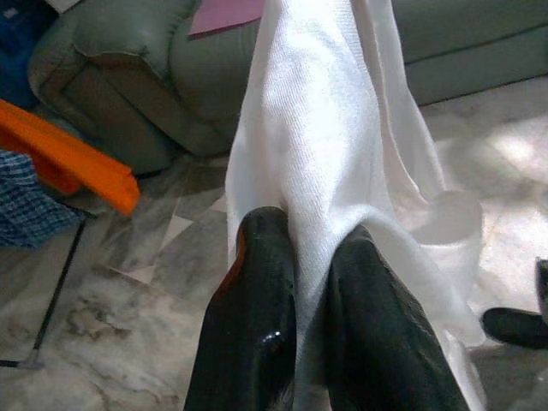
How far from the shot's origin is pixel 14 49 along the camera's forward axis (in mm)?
942

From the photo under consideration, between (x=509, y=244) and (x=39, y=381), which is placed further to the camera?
(x=39, y=381)

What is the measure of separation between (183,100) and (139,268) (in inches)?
21.00

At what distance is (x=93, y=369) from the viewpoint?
37.95 inches

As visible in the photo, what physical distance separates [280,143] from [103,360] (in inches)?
43.43

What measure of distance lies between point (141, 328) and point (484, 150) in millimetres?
1050

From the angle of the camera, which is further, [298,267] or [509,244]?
[509,244]

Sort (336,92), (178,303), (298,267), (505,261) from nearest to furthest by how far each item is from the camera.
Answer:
1. (298,267)
2. (336,92)
3. (505,261)
4. (178,303)

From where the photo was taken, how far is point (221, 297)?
0.062 meters

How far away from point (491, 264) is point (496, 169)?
256 millimetres

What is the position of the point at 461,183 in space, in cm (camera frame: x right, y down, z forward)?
(47.5, -5.6, 88.5)

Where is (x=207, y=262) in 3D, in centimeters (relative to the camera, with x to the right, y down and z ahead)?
(-20.0, 16.5, 100.5)

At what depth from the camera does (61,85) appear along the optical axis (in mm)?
931

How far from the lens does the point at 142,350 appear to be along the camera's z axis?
0.938m

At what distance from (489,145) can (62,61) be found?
3.720 ft

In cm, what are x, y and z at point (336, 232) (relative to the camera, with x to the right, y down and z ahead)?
(1.2, 0.5, 6.9)

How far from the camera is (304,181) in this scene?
74mm

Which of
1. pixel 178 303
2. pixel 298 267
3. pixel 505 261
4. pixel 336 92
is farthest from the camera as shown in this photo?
pixel 178 303

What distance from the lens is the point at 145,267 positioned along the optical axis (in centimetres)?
108.0

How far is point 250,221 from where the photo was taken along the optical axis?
0.250 feet

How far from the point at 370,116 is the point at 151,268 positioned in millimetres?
1076

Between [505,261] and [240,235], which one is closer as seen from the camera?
[240,235]

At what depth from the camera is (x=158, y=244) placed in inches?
43.58
